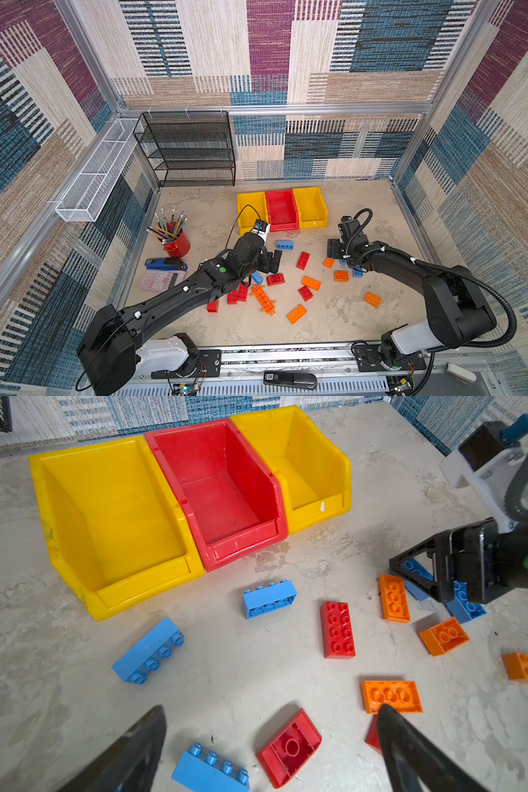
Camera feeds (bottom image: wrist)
**Estimate how far from the lens the blue brick near (211,771) is. Answer in mm. Return JSON.**
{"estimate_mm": 187}

**left/right + up/down from the gripper axis to the blue brick near (211,771)
Answer in mm. Return JSON. Use signs: + is left and up.**
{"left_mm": 51, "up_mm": -126}

**Report the distance the upturned red brick near (288,747) lies ahead of the fingertips along the gripper's heading. Answer in mm. Return JSON.**
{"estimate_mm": 62}

**Lateral offset, tool tip to the upturned red brick near (288,747)? Answer in mm. Return JSON. Positive means left.**
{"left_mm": -16}

**Up or down, in the image from the gripper's camera, to point the fingers at the upturned red brick near (288,747)? Return JSON.**
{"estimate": "down"}

